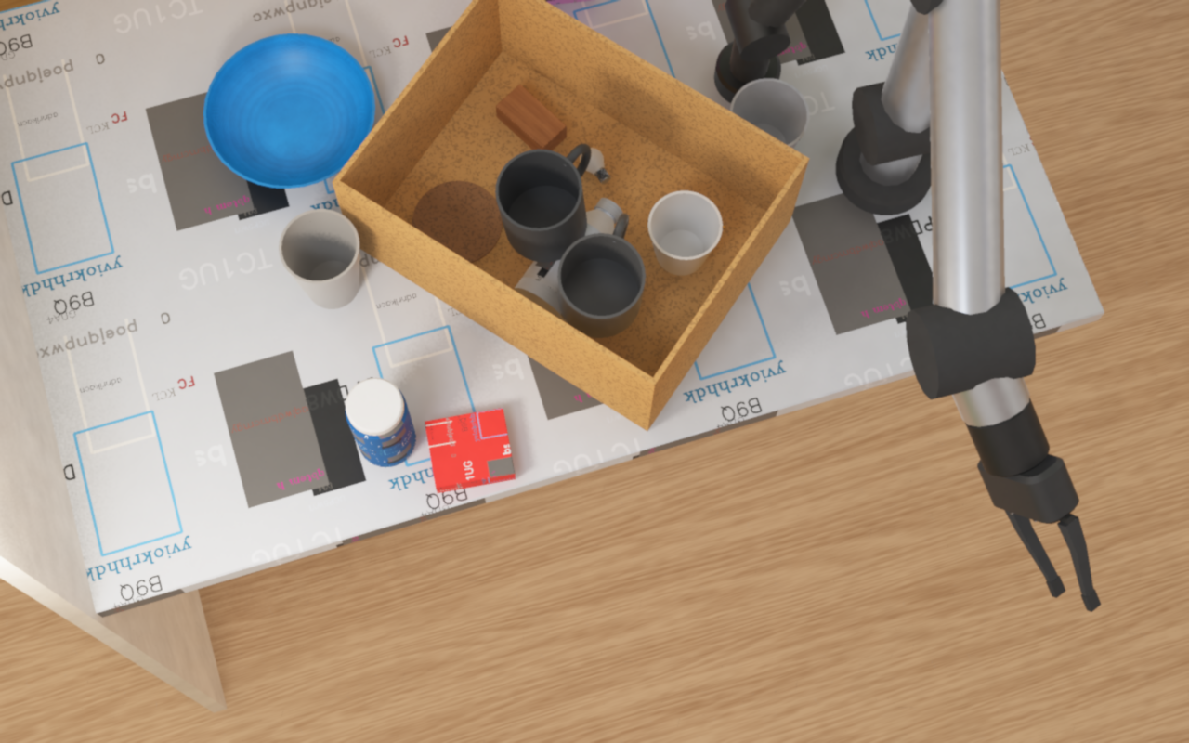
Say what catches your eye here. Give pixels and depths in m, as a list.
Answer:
- bulb (597, 166): 1.999 m
- mug (543, 202): 1.927 m

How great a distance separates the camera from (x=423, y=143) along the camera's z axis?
2.00 metres

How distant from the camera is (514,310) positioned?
1.84m

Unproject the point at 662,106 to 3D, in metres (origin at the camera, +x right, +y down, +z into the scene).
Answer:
(0.075, -0.292, 1.935)

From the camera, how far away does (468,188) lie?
6.587ft

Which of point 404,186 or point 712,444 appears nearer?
point 404,186

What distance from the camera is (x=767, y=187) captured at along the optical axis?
76.85 inches

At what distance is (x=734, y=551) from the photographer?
2.64m

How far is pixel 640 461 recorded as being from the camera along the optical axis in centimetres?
268.1

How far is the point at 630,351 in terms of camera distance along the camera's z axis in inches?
76.93

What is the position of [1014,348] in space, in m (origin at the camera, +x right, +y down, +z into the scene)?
(0.376, -0.020, 1.573)

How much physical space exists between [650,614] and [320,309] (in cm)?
86.5

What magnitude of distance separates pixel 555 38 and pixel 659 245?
0.26 m

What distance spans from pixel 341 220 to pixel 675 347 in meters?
0.39

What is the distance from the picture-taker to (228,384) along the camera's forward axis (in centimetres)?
193.9

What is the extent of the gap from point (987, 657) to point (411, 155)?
3.932ft

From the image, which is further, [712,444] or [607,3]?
[712,444]
